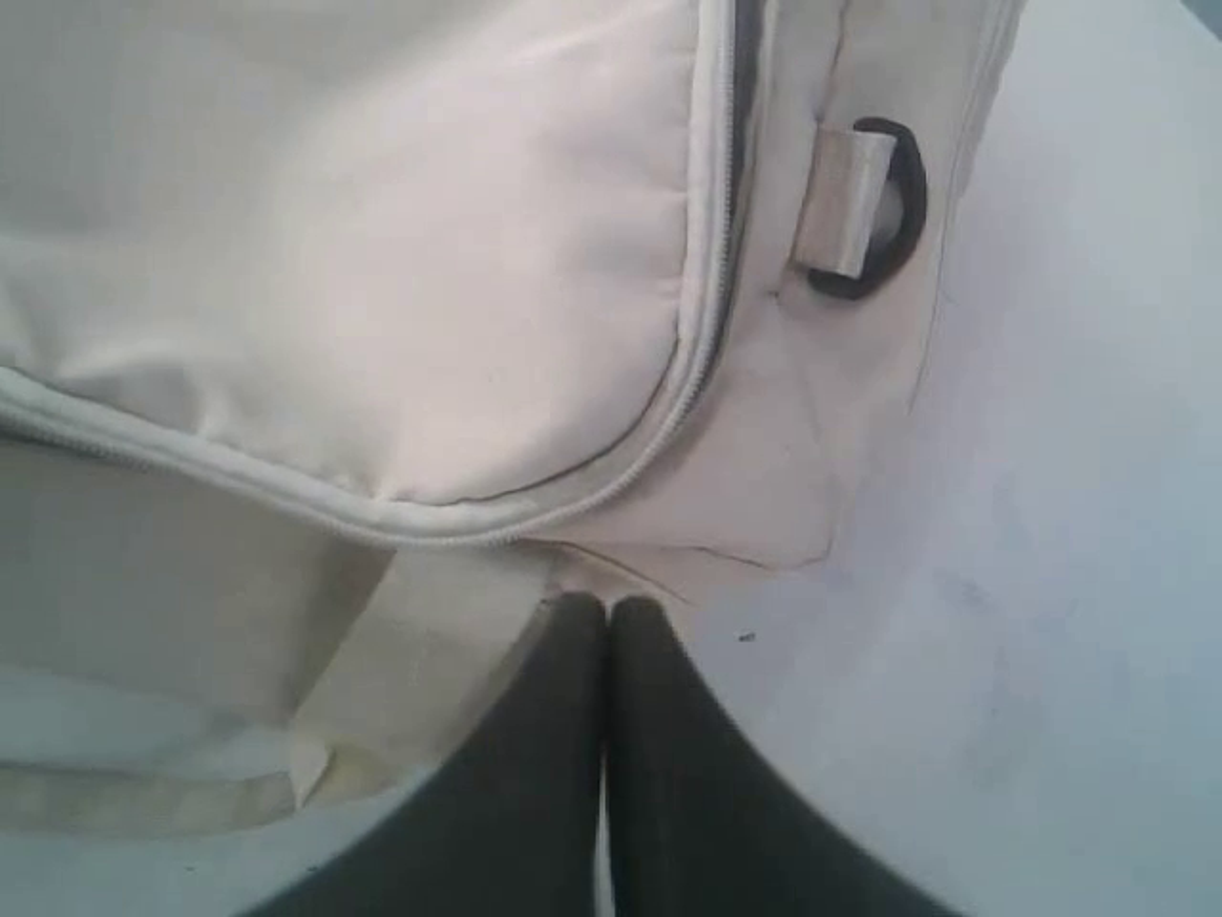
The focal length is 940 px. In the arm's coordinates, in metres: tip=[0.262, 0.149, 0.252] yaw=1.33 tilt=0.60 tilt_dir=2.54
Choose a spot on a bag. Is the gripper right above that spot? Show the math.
Bag: pixel (422, 316)
Going straight down, the gripper lands at: (478, 637)
Error right in the image ~ -0.019 m
Error up in the image ~ 0.078 m
Image right, in the arm's axes = (cos(yaw), sin(yaw)) = (cos(1.33), sin(1.33)) = (0.238, 0.971)
Image up, in the arm's axes = (-sin(yaw), cos(yaw)) = (-0.971, 0.238)
Move = error right * image right + error up * image up = -0.019 * (0.238, 0.971) + 0.078 * (-0.971, 0.238) = (-0.080, 0.000) m
Target = tip + move = (0.262, 0.149) + (-0.080, 0.000) = (0.182, 0.149) m
Distance to move = sqrt((-0.080)**2 + 0.000**2) = 0.080 m
Lined up (within 0.02 m)? 0.080 >= 0.02, so no
